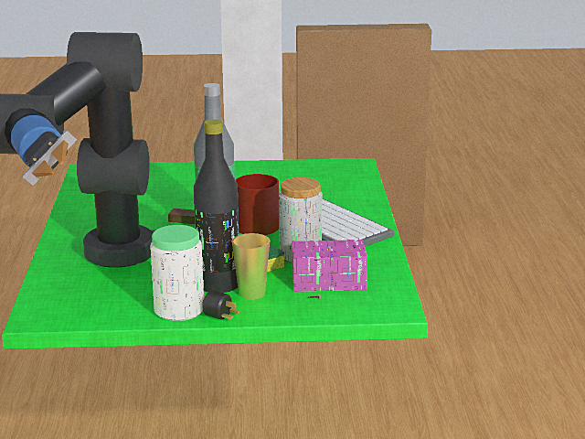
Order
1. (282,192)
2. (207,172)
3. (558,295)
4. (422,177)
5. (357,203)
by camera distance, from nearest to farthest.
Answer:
(207,172) < (282,192) < (357,203) < (558,295) < (422,177)

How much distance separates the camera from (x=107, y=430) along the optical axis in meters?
2.983

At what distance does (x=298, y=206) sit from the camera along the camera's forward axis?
2.045 metres

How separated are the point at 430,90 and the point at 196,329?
4143 mm

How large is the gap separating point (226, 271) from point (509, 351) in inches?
62.92

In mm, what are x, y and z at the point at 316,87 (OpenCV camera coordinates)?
(81, -441, 3805)

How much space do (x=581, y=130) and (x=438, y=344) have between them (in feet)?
7.159

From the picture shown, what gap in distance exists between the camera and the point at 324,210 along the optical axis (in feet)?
7.517

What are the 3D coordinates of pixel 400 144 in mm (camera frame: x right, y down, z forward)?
(371, -258, 3896)

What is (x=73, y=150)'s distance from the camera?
500.8 centimetres

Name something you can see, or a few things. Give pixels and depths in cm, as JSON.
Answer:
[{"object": "block", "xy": [182, 216], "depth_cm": 227.0}, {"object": "cup", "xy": [251, 264], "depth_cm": 193.3}]

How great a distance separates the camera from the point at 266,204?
2.196 meters

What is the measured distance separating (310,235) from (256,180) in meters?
0.242

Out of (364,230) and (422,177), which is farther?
(422,177)

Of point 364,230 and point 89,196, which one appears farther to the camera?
point 89,196

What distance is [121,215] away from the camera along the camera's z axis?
6.809 ft

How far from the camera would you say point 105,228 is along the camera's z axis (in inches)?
82.19

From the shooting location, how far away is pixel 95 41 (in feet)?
6.413
